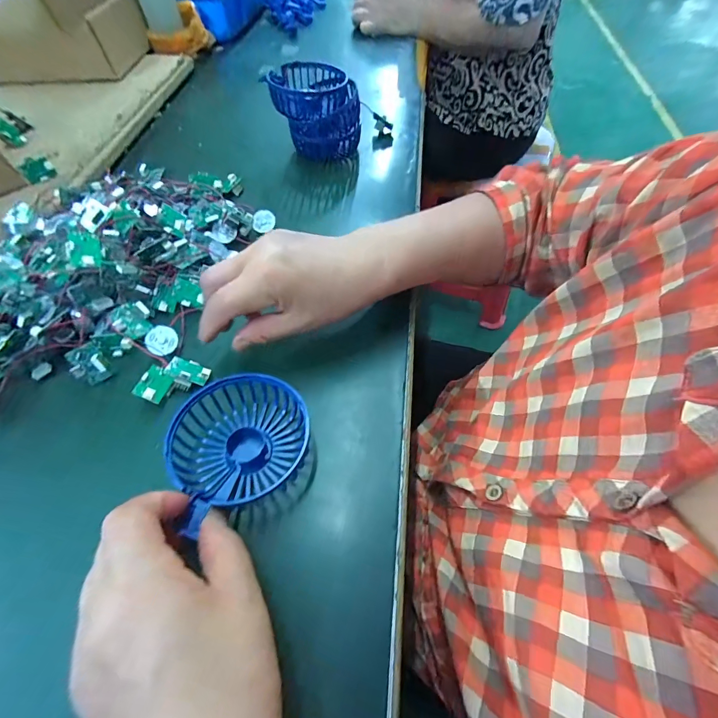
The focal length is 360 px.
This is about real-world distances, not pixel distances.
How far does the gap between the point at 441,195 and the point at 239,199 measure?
631 mm

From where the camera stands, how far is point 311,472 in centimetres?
25.6

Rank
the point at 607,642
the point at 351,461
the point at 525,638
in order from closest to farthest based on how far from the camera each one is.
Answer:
the point at 607,642
the point at 525,638
the point at 351,461

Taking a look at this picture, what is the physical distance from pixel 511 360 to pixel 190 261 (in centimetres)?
30.2

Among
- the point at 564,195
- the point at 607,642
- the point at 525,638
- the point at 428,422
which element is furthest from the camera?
the point at 428,422

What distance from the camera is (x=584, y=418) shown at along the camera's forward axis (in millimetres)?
228

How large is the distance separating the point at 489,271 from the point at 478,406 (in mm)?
126

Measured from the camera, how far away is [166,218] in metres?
0.318

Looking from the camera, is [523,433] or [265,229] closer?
[523,433]

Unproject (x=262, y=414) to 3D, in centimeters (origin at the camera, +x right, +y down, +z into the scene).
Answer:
(-7.2, 4.1, 27.2)

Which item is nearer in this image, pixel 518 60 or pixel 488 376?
pixel 488 376

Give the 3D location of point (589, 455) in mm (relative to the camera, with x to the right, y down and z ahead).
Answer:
(139, 58, 220)

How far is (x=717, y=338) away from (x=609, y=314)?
7.1 centimetres

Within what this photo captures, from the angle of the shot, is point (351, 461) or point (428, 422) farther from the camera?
point (428, 422)

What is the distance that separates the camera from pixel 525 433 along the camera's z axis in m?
0.274

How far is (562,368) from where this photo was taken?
25.3cm

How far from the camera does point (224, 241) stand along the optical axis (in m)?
0.367

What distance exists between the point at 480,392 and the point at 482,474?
8.4 cm

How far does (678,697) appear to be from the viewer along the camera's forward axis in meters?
0.138

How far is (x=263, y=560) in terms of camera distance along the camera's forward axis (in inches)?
8.88

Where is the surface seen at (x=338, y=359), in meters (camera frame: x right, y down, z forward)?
(-0.018, 0.001, 0.311)

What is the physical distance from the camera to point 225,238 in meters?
0.366

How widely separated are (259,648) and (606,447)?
208mm
